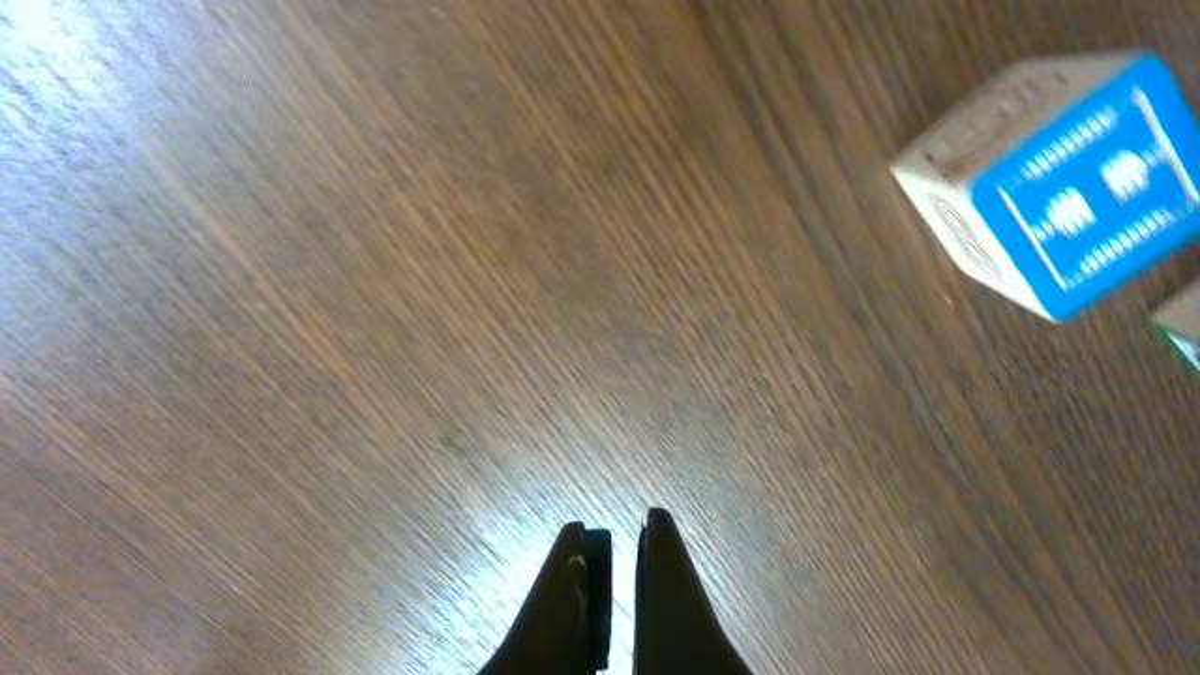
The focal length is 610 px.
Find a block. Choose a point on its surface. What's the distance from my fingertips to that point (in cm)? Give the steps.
Where the fingertips would meet: at (595, 554), depth ≈ 9.5 cm
Block: at (1047, 177), depth ≈ 9.2 cm
Forward = object depth − fingertip depth = 9.2 − 9.5 = -0.3 cm
Right of the fingertips ≈ 6.9 cm
Down from the fingertips ≈ -5.8 cm
Distance = √(forward² + right² + down²) = √((-0.3)² + 6.9² + (-5.8)²) = 9.0 cm
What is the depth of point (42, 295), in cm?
14.0
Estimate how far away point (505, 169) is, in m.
0.125
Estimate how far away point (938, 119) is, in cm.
11.7
